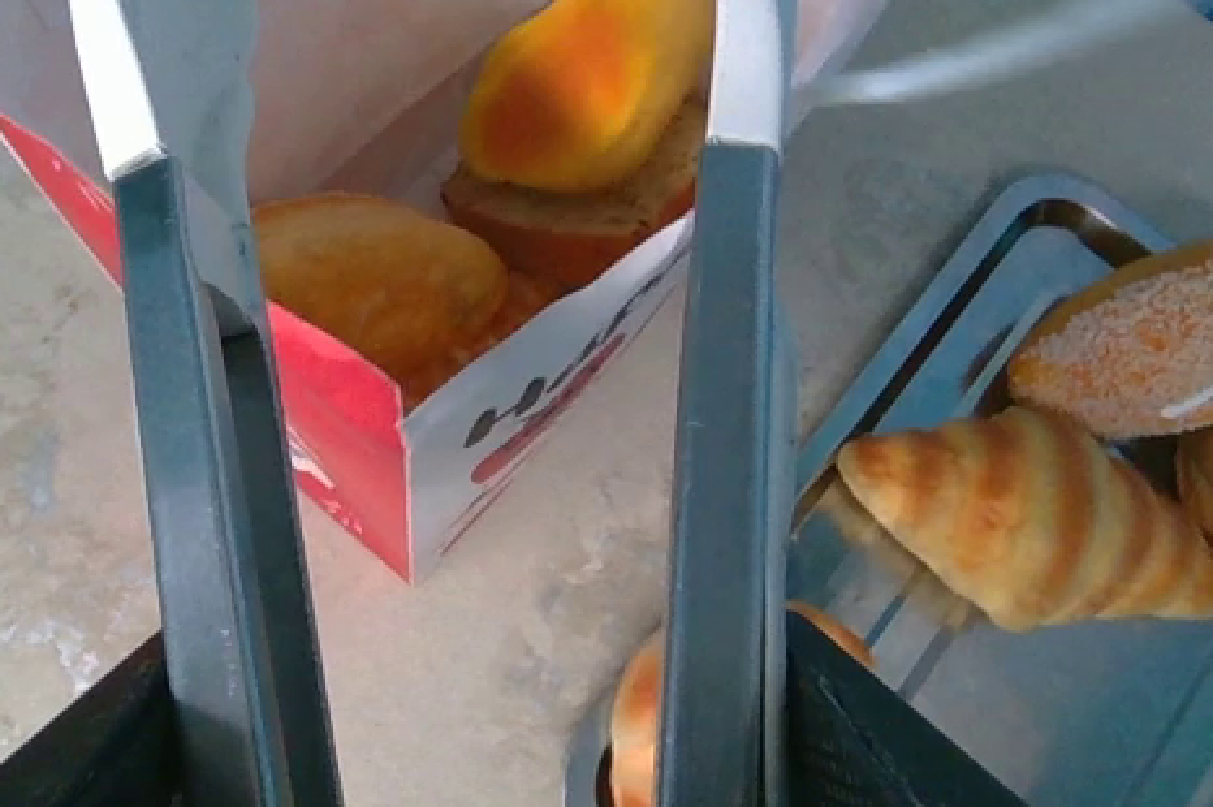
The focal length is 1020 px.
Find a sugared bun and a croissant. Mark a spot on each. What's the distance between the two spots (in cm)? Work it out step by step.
Sugared bun: pixel (1159, 339), depth: about 37.3 cm
Croissant: pixel (1016, 511), depth: about 35.7 cm
Offset across the image: about 8.6 cm
Depth offset = 37.3 - 35.7 = 1.6 cm
Distance = sqrt(offset across the image^2 + depth offset^2) = sqrt(8.6^2 + 1.6^2) = 8.7 cm
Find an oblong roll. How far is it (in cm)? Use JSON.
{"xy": [586, 76], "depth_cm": 30.8}
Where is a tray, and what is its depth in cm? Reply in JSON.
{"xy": [1094, 714], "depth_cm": 38.4}
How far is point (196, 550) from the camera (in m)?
0.082
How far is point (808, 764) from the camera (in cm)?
7.7
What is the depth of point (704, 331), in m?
0.084
